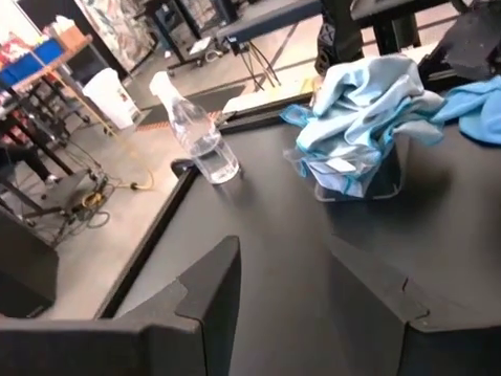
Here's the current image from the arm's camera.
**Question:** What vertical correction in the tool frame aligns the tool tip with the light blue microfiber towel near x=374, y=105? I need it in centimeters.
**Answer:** up: 0.9 cm

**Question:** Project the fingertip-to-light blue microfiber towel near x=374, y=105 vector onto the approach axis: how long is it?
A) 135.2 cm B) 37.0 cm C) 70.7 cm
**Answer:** B

